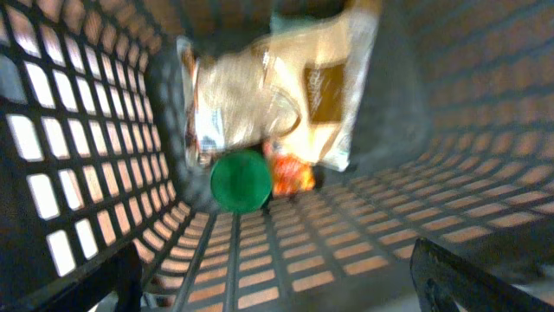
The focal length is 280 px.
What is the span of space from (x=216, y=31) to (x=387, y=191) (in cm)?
27.8

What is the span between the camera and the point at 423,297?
0.287ft

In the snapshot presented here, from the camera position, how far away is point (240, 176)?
0.972 feet

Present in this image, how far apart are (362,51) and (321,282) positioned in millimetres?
278

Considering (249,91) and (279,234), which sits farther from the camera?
(249,91)

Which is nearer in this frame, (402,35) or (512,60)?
(512,60)

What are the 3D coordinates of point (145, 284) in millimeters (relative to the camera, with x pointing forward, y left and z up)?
(207, 98, -95)

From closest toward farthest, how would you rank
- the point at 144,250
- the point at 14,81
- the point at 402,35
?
the point at 14,81, the point at 144,250, the point at 402,35

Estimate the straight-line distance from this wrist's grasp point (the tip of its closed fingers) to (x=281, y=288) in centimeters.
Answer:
9.7

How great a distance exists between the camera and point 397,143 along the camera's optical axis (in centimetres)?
39.2

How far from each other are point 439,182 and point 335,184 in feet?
0.394

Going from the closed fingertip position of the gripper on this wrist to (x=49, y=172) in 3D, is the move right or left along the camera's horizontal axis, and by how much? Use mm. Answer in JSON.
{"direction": "left", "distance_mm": 144}

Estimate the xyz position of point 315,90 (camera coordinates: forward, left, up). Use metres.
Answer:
(0.317, -0.042, 0.074)

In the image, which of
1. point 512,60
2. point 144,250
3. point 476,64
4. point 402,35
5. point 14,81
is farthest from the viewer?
point 402,35

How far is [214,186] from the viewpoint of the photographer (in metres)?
0.292

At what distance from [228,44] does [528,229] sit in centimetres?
34.6

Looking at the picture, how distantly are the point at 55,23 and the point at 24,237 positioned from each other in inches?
6.29

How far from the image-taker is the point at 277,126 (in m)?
0.330

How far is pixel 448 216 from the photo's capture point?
0.731 feet

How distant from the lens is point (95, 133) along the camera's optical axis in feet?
0.750

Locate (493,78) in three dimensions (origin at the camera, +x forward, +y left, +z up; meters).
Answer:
(0.288, -0.224, 0.081)

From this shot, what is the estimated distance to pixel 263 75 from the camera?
1.077 feet

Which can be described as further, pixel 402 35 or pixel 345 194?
pixel 402 35

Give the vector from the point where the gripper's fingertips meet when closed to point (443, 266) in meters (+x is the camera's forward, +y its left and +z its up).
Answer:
(-0.017, -0.047, 0.003)

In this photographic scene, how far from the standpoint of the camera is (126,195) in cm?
25.0

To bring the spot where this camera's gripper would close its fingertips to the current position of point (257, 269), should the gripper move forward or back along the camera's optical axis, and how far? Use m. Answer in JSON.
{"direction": "forward", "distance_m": 0.110}

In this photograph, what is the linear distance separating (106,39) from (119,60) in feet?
0.102
